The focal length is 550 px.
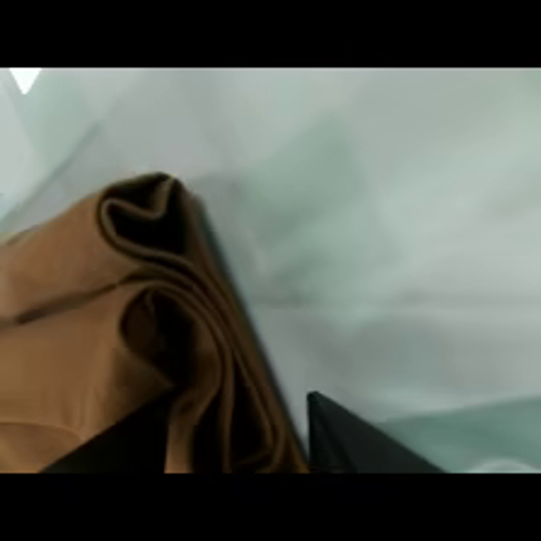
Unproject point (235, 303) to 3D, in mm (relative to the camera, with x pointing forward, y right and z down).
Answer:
(189, 0, 1)

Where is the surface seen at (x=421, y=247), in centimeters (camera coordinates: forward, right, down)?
(14.2, 4.8, -1.4)

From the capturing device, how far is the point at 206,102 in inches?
6.63

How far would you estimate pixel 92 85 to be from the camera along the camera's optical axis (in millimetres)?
196

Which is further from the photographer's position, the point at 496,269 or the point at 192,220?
the point at 192,220

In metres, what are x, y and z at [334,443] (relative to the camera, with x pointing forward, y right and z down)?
(0.162, 0.029, 0.042)

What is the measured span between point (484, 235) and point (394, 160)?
0.03 meters

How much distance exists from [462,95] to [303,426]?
11.7cm

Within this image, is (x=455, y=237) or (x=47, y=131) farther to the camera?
(x=47, y=131)

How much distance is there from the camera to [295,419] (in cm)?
19.4

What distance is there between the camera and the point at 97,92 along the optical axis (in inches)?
7.75

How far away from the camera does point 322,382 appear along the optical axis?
18.1 centimetres

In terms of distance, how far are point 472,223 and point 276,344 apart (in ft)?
0.26

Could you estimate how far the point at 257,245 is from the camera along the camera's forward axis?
177 mm

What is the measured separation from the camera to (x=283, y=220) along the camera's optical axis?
0.547 feet

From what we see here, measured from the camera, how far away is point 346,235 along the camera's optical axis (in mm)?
154

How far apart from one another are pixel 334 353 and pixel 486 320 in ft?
0.16

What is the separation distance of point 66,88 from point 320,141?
4.29 inches

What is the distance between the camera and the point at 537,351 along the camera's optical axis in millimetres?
133

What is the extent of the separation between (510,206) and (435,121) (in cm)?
2.6
